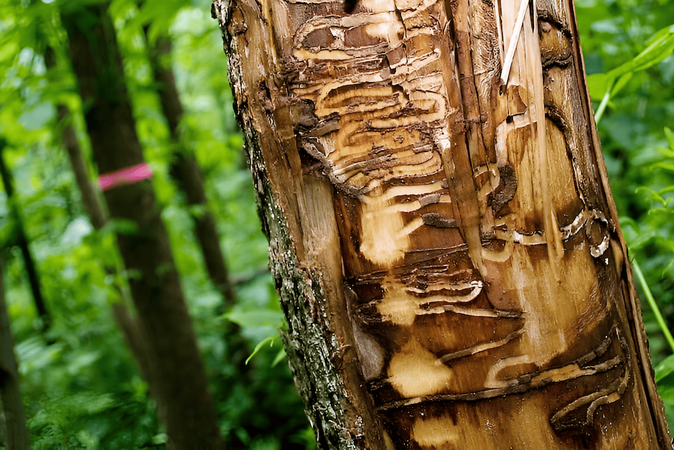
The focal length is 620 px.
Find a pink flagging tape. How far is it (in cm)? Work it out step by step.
Pixel: (124, 176)
Opposite edges: (98, 183), (151, 169)
Size in pixels = √((151 - 98)² + (183 - 169)²) = 55 px
Physical size ≈ 14.0 cm
Depth = focal length · physical size / size in pixels = 620 · 14.0 / 55 = 157.8 cm
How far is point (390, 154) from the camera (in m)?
0.865
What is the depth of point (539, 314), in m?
0.869
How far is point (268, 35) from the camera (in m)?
0.867
